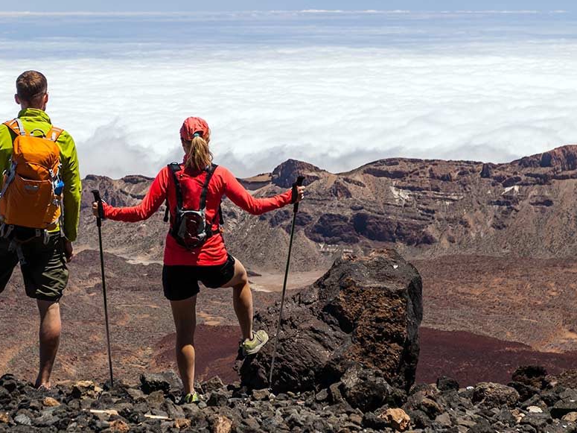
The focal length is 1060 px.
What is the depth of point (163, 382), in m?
10.180
